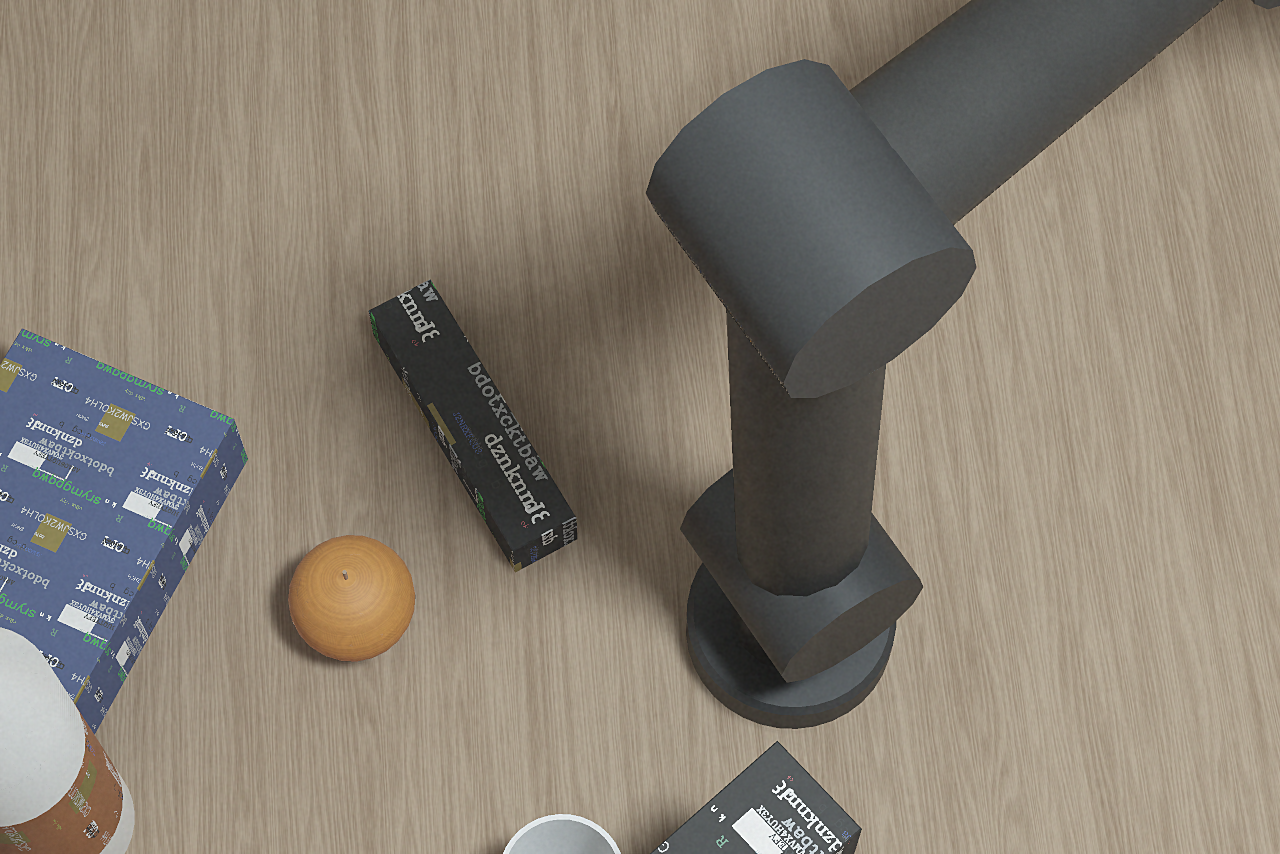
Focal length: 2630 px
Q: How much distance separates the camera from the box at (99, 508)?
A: 1.59 metres
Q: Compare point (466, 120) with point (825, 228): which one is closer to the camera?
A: point (825, 228)
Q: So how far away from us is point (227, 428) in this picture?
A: 1.61 metres
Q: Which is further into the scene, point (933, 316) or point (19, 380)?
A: point (19, 380)
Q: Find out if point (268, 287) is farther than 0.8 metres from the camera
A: yes
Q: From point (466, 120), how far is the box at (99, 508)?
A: 0.38 metres
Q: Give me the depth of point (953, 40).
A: 1.16 metres
